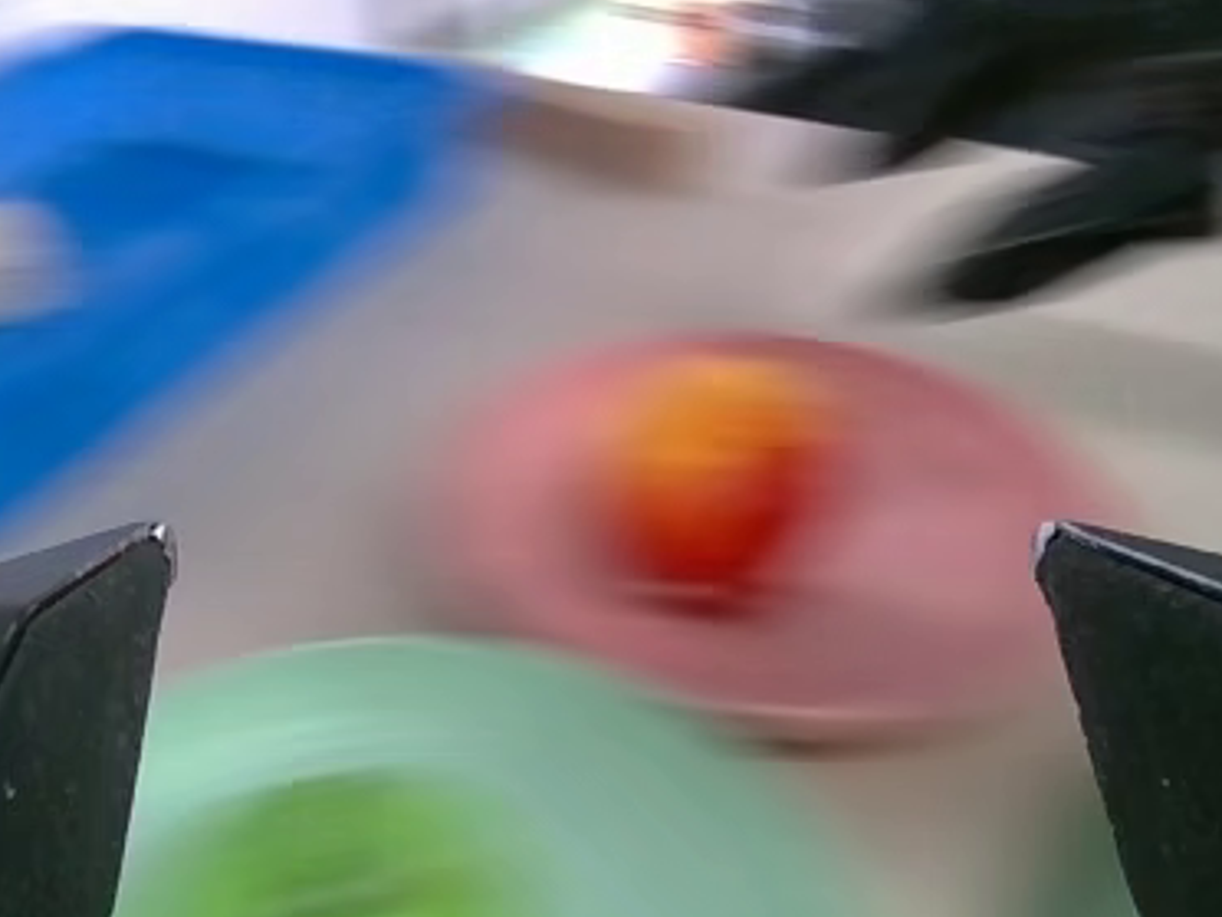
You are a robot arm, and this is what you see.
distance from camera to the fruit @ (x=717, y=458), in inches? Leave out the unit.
13.1
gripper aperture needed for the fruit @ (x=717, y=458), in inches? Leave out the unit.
2.2
